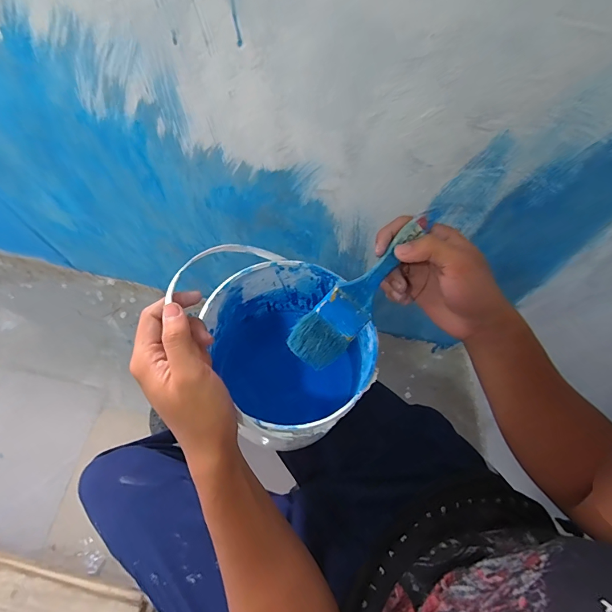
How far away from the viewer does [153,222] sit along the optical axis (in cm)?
83.0

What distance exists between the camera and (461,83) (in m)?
0.42

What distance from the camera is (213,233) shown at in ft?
2.67

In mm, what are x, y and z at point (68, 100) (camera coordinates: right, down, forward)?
(-345, -299, 553)

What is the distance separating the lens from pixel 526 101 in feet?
1.37

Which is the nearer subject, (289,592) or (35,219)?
(289,592)

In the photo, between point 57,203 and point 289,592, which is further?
point 57,203

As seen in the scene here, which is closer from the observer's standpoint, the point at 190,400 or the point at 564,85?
the point at 190,400

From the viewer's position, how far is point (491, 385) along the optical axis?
393mm

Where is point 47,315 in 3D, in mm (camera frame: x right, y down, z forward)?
(-774, 28, 1143)

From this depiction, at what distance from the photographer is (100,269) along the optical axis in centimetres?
115.2

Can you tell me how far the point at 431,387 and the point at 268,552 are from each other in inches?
31.45

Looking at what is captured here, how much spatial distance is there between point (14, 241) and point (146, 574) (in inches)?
41.22

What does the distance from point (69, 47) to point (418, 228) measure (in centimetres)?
48.6

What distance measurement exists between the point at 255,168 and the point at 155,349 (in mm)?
385

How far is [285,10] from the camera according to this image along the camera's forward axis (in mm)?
385

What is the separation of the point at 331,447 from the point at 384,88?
0.46 meters

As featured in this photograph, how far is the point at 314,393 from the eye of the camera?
497mm

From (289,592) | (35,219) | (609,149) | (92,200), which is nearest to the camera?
(289,592)

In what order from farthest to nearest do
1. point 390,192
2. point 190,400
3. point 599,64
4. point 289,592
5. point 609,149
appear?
point 390,192, point 609,149, point 599,64, point 289,592, point 190,400

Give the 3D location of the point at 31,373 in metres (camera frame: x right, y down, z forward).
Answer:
(-0.772, 0.190, 1.072)

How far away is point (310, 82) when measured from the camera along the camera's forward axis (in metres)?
0.45

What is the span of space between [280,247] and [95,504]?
0.55 metres
